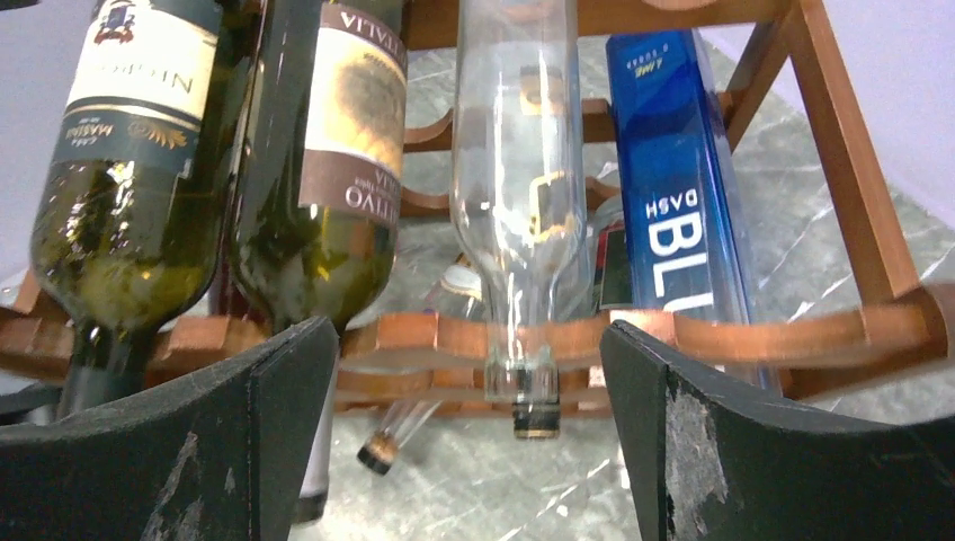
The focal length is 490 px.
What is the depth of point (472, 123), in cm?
21.1
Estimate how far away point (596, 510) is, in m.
0.401
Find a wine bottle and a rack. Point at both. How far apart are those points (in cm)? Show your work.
Wine bottle: at (320, 168), depth ≈ 19.8 cm
Rack: at (840, 352), depth ≈ 19.4 cm
Difference in the image plane ≈ 22.3 cm
Depth difference = 19.8 − 19.4 = 0.4 cm
Straight-line distance = √(difference in the image plane² + depth difference²) = √(22.3² + 0.4²) = 22.3 cm
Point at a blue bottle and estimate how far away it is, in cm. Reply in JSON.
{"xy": [687, 245], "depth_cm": 27.1}
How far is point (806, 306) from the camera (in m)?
0.445
